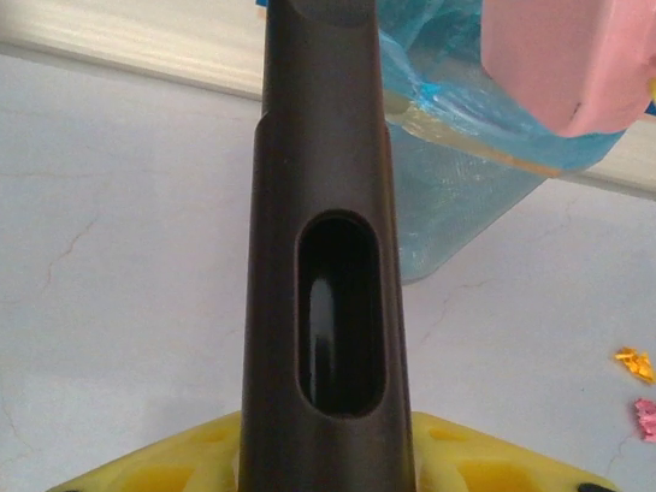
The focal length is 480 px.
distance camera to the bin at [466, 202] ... 411mm
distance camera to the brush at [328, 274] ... 81mm
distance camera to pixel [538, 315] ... 615mm
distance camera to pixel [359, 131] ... 76mm
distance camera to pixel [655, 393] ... 603mm
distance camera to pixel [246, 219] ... 565mm
